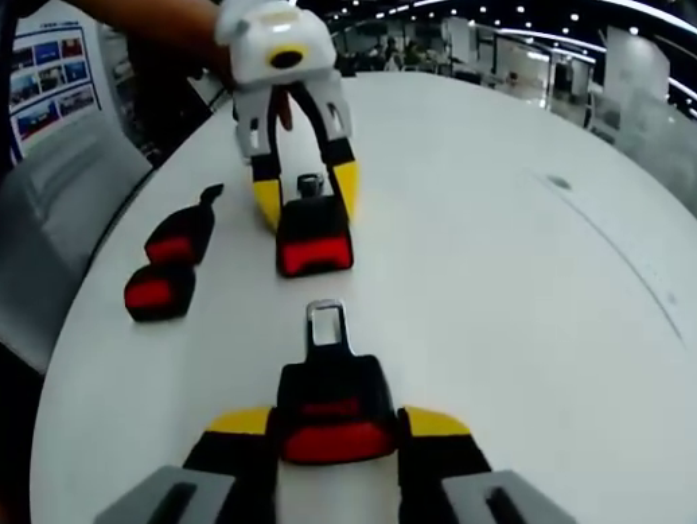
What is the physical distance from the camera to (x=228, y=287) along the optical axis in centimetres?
19.4

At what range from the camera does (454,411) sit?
0.122 meters

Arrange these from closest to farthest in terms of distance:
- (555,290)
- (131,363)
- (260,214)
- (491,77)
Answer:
1. (131,363)
2. (555,290)
3. (260,214)
4. (491,77)

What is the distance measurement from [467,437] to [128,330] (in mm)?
229

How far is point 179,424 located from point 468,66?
6.153 metres

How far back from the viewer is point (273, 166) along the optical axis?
207 millimetres

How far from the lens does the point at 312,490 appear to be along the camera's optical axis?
0.317ft

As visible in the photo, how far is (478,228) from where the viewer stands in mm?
230

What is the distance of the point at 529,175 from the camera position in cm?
31.5

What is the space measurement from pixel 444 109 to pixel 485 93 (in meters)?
0.514

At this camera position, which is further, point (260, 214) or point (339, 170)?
point (260, 214)

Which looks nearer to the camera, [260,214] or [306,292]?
[306,292]

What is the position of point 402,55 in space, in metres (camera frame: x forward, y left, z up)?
(4.474, -1.142, 4.090)

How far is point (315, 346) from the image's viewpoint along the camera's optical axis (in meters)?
0.140

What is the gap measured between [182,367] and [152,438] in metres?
0.051

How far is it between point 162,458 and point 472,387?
17.5 centimetres

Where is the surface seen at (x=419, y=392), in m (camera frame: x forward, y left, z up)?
(0.132, -0.037, -0.066)

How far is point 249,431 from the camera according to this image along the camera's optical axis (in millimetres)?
77

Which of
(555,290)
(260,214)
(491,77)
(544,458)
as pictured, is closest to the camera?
(544,458)

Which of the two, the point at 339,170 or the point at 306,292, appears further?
the point at 339,170

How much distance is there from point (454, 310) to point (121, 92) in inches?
60.04

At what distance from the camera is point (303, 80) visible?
195mm

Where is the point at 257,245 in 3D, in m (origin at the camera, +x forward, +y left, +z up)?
(0.228, 0.075, 0.014)
